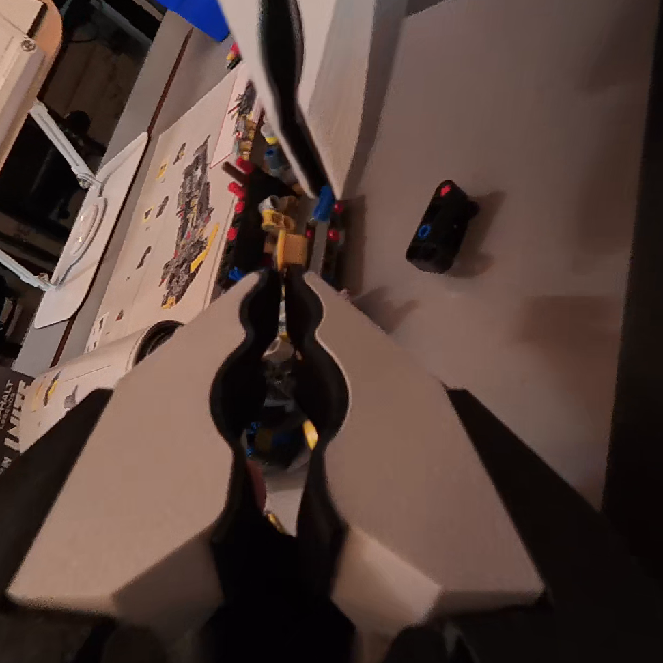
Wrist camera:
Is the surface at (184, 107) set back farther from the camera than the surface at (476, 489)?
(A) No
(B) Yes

(B)

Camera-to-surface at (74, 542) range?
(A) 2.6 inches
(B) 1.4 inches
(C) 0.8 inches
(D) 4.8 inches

(A)

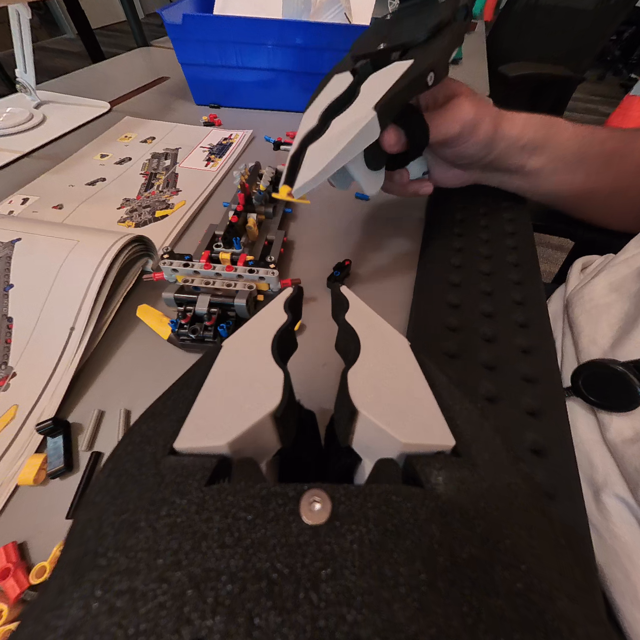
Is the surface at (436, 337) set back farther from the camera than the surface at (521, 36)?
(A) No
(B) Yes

(A)

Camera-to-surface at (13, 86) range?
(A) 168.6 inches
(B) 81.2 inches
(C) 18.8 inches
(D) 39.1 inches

(D)

